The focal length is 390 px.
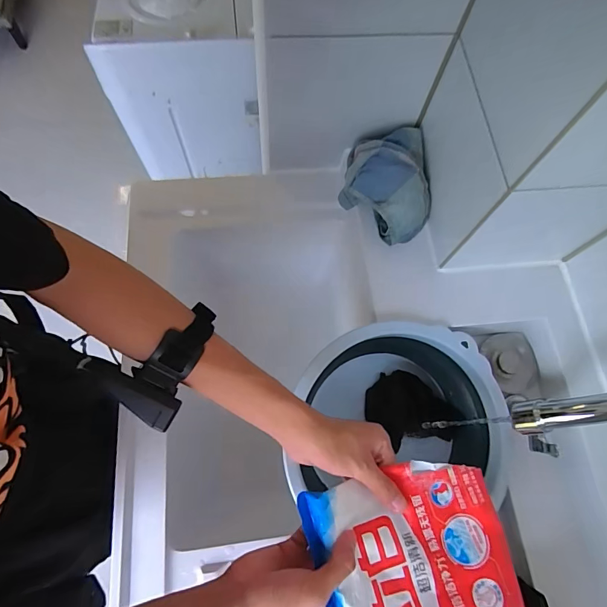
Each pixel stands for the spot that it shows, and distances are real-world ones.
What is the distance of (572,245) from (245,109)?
72.0 cm

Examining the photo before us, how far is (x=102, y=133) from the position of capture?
190.4 cm

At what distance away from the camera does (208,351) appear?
0.343 metres

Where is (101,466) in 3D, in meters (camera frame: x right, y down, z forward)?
(-0.269, 0.218, 0.518)

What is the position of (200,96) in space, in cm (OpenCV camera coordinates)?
(-22.7, -45.5, 85.2)

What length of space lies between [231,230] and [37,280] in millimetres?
379

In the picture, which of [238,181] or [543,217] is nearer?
[543,217]

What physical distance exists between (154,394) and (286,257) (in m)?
0.426

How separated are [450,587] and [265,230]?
1.717 feet

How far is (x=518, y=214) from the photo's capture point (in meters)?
0.484

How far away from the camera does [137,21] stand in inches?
33.19

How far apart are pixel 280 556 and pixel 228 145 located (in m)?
0.895

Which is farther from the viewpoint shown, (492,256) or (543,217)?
(492,256)

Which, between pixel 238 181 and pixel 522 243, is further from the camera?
pixel 238 181

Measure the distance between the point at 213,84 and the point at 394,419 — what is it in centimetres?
75.6

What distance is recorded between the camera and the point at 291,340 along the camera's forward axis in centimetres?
87.1

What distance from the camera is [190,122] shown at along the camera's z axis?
911 millimetres

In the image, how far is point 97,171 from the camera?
1956mm

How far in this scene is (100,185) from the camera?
197.6cm

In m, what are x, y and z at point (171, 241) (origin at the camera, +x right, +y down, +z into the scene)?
(-0.227, -0.107, 0.670)

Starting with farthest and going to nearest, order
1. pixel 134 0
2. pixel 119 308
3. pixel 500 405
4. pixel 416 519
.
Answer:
pixel 134 0 > pixel 500 405 > pixel 416 519 > pixel 119 308

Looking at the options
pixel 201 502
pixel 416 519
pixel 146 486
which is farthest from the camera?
pixel 201 502

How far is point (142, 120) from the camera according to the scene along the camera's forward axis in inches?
35.35
